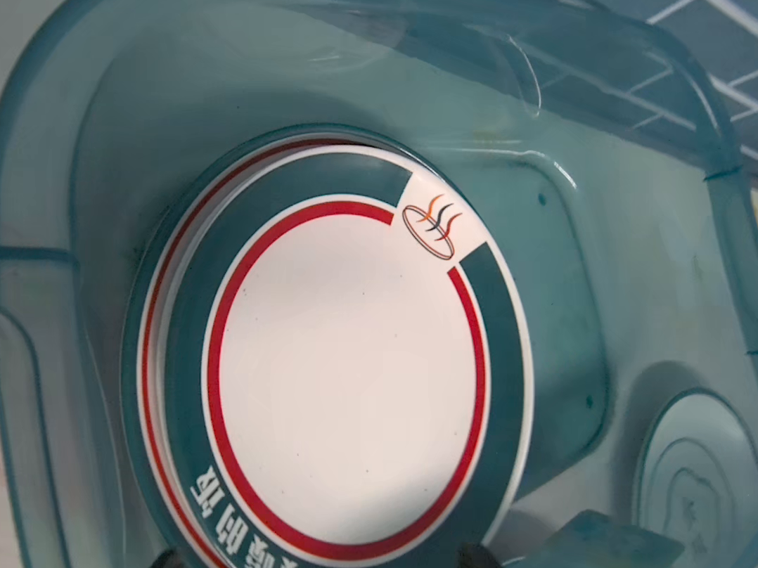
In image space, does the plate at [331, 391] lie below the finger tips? No.
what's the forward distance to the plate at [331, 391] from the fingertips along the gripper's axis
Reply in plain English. The plate at [331, 391] lies ahead of the gripper tips, along the gripper axis, by 9.9 cm.
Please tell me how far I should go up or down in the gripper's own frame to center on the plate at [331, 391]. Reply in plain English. For the arm to point straight at the plate at [331, 391], its up/down shift in gripper coordinates is 4.1 cm down.
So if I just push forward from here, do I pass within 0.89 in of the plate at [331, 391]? no
